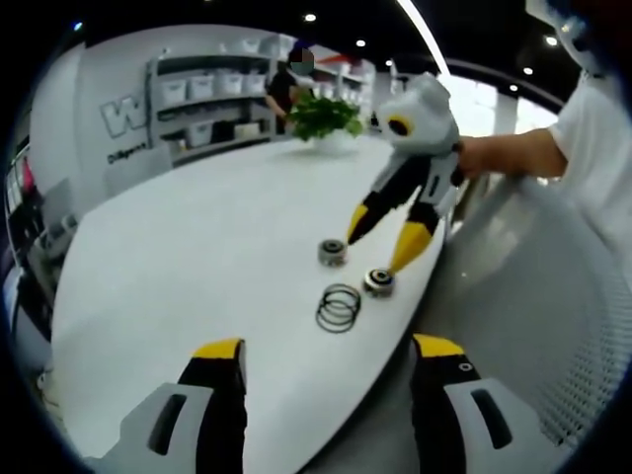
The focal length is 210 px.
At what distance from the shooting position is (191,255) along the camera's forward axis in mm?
305

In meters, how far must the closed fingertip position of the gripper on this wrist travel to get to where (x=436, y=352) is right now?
0.062

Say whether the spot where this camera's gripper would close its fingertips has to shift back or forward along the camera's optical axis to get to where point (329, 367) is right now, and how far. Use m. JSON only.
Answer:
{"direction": "forward", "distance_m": 0.060}

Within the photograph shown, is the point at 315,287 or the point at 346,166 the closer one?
the point at 315,287

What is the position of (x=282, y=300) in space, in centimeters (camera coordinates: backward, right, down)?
(-24.3, -4.7, 6.9)

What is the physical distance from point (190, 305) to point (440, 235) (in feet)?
1.446

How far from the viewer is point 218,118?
7.128ft

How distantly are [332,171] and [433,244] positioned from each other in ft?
1.491

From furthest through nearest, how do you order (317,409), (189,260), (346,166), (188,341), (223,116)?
(223,116) > (346,166) > (189,260) > (188,341) > (317,409)

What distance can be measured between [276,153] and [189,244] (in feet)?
2.528

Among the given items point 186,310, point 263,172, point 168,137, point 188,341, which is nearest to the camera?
point 188,341

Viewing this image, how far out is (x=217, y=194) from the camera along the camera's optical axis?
525 millimetres

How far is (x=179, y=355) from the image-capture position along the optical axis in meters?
0.166

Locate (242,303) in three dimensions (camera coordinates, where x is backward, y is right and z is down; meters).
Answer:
(-0.236, -0.097, 0.073)

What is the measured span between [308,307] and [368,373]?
103mm

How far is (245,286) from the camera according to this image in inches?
10.16

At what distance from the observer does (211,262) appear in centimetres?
29.4

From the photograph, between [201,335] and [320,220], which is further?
[320,220]

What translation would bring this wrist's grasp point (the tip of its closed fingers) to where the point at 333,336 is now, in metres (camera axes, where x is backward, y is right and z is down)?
(-0.090, 0.008, 0.038)

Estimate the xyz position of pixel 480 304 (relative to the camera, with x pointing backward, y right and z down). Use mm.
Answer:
(-193, 189, 73)

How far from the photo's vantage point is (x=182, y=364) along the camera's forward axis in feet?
0.515

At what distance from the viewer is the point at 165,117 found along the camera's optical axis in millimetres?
1613

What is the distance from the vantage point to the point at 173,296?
9.09 inches

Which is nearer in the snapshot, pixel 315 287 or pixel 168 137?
pixel 315 287

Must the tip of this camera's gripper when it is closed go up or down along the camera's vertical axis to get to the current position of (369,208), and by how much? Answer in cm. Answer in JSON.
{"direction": "up", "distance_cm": 9.6}

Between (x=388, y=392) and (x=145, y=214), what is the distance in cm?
66.8

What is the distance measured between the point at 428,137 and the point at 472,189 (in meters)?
1.004
